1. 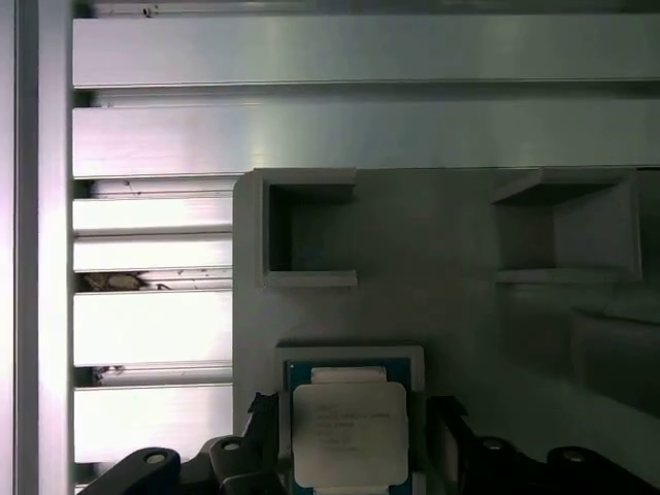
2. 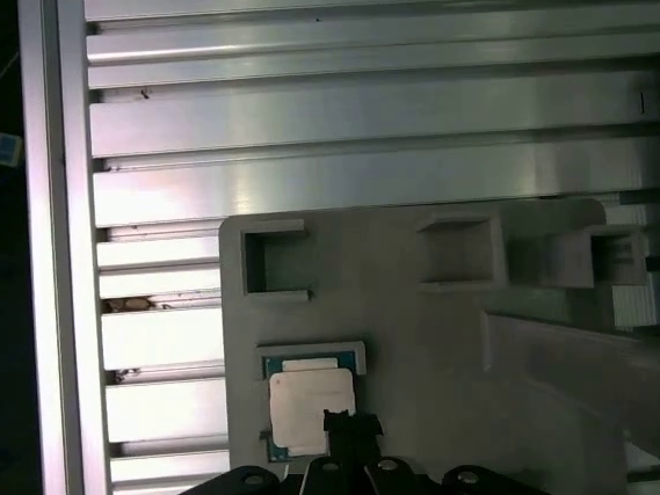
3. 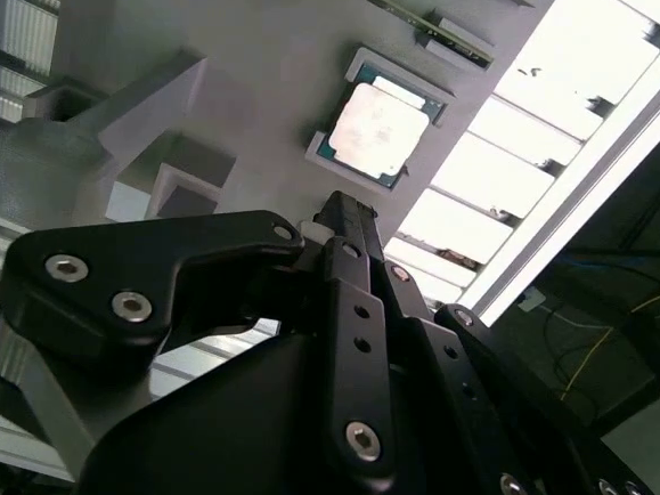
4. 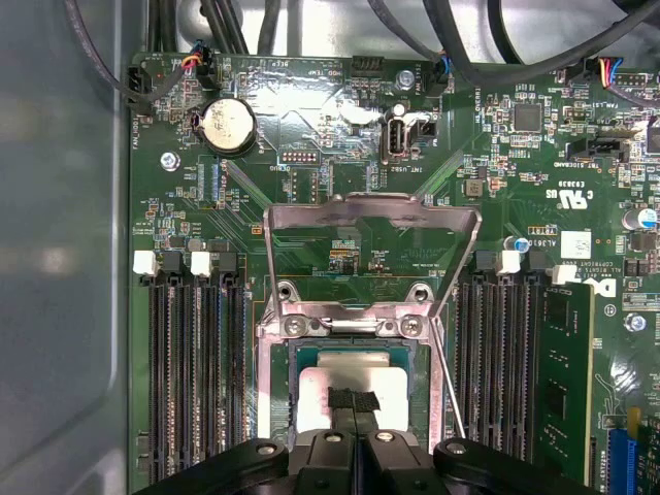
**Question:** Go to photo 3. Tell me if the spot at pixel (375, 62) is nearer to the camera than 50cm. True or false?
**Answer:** True.

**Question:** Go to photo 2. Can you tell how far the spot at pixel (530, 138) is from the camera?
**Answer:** Approximately 26.9cm.

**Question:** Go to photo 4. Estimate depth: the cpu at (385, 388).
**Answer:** Approximately 16.2cm.

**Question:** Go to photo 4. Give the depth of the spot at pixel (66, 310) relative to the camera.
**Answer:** Approximately 12.8cm.

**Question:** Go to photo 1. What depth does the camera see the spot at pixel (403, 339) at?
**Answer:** Approximately 16.8cm.

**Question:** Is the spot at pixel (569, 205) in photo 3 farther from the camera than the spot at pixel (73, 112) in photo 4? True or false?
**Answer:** True.

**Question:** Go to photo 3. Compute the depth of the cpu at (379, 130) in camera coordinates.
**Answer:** Approximately 23.7cm.

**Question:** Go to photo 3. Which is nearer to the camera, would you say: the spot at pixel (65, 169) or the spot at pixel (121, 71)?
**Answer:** The spot at pixel (65, 169).

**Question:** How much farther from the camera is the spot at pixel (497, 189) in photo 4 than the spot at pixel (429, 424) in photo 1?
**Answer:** 3.6cm.

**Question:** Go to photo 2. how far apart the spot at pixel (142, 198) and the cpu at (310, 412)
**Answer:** Approximately 14.9cm.

